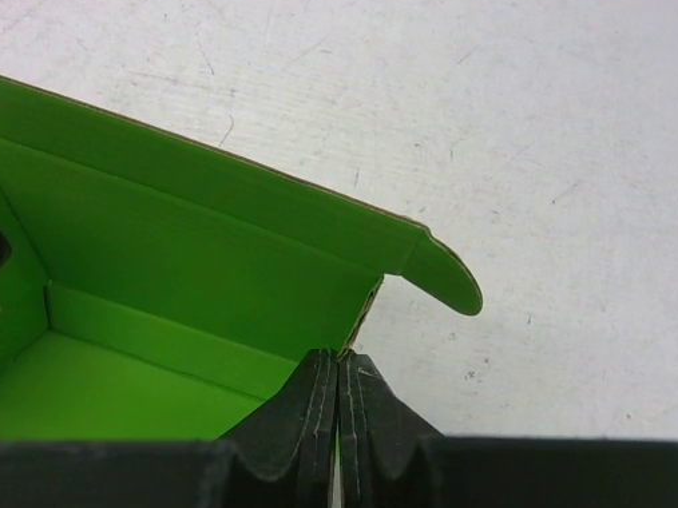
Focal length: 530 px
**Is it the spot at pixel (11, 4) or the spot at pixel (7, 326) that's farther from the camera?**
the spot at pixel (11, 4)

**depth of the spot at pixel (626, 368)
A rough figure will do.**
23 cm

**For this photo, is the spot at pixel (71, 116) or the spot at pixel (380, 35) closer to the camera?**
the spot at pixel (71, 116)

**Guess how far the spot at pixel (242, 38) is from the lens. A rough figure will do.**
29 cm

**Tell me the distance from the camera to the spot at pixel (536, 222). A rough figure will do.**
26 cm

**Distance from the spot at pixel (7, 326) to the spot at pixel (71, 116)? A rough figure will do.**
10 cm

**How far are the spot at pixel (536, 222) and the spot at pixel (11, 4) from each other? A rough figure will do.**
30 cm

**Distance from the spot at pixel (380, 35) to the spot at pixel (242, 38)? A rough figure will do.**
8 cm

